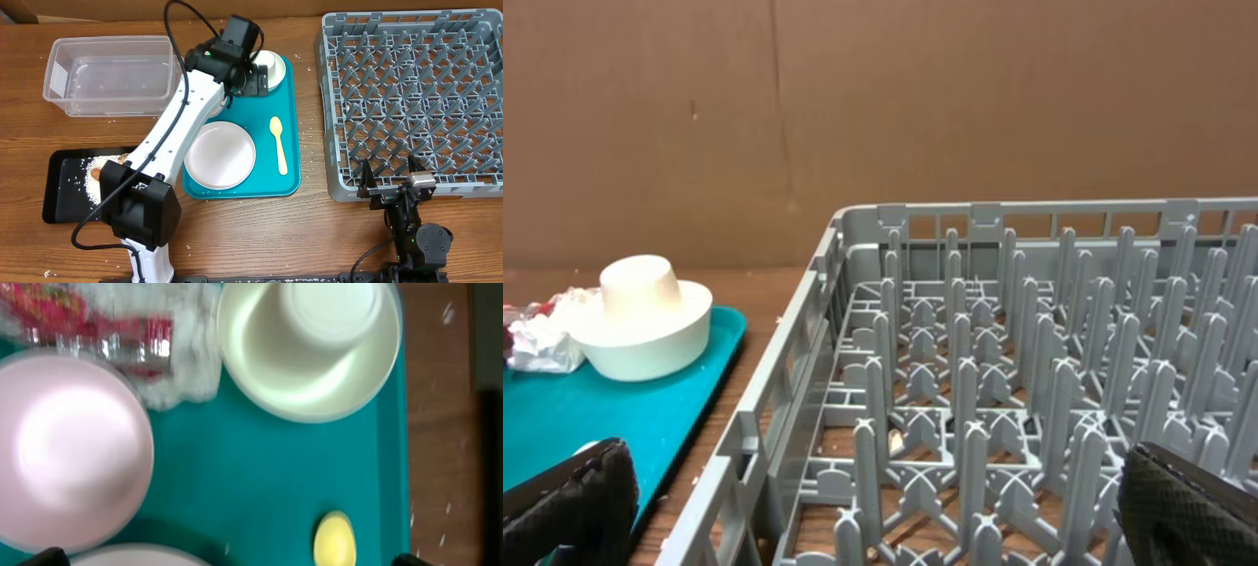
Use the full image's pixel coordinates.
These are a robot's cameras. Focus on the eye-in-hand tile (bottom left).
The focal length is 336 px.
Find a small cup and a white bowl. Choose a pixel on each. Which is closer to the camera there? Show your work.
Small cup: at (328, 303), depth ≈ 17.2 cm
White bowl: at (256, 374), depth ≈ 20.6 cm
Comparison: 17.2 < 20.6
Closer to the camera: small cup
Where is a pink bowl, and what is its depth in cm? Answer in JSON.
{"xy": [52, 447], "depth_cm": 23.7}
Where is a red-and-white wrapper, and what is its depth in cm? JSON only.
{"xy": [34, 308], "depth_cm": 20.8}
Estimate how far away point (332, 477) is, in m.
0.262
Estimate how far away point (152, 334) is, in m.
0.202
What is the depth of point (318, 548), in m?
0.253
